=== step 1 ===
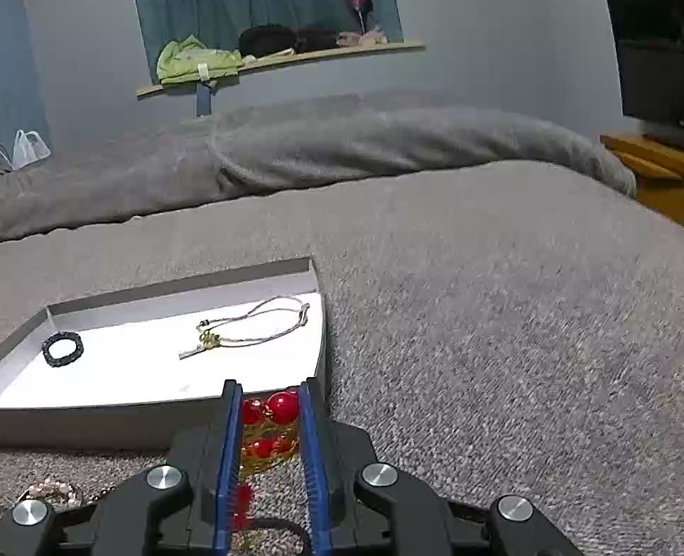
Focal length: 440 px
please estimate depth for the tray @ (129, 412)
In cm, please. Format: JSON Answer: {"estimate_cm": 21.2}
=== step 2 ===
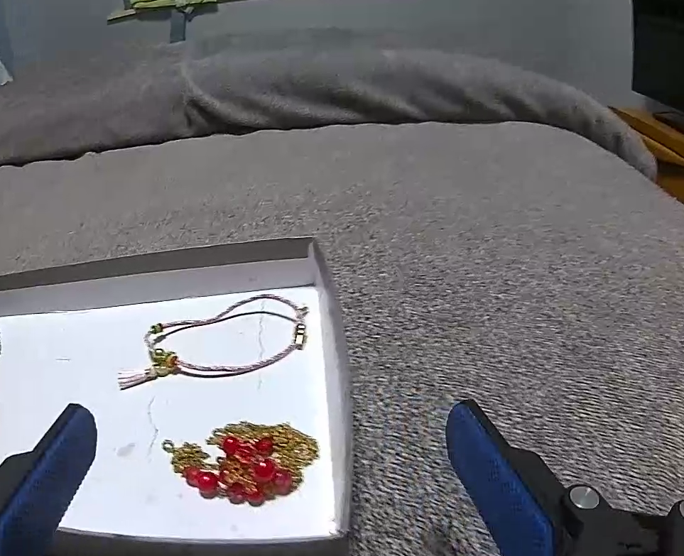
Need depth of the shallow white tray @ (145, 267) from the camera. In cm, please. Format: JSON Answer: {"estimate_cm": 26.6}
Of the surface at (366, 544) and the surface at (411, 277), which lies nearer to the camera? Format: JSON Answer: {"estimate": "surface at (366, 544)"}
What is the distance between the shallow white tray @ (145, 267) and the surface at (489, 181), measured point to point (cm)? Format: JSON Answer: {"estimate_cm": 34.8}
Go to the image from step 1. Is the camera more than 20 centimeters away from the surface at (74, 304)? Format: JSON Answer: {"estimate": true}
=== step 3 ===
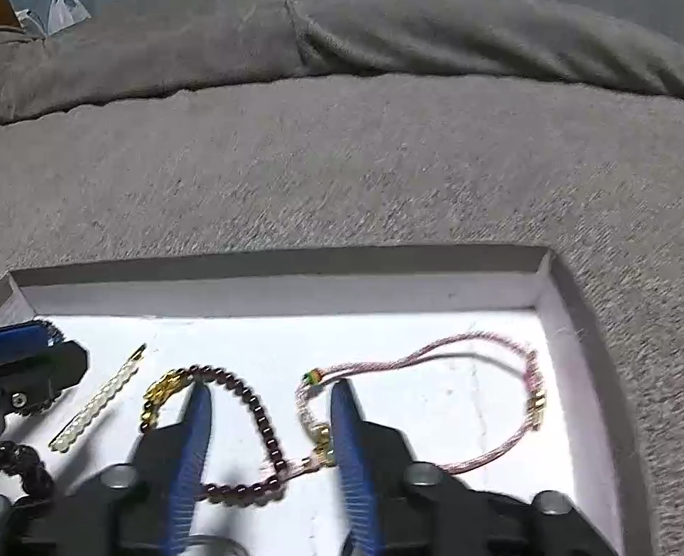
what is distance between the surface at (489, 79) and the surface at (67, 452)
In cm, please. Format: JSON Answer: {"estimate_cm": 57.8}
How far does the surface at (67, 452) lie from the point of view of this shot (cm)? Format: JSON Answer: {"estimate_cm": 14.8}
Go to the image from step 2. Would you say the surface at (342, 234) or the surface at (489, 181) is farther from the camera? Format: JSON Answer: {"estimate": "surface at (489, 181)"}
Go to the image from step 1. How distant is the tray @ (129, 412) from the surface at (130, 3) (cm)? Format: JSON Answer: {"estimate_cm": 259.9}
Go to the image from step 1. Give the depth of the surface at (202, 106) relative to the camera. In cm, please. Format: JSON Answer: {"estimate_cm": 220.7}
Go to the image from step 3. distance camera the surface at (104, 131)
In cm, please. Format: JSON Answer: {"estimate_cm": 51.0}
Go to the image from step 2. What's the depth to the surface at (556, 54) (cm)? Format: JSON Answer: {"estimate_cm": 189.1}
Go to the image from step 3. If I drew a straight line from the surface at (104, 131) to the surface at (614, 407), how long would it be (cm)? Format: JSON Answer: {"estimate_cm": 61.6}
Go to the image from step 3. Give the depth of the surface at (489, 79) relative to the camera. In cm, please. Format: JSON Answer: {"estimate_cm": 50.5}
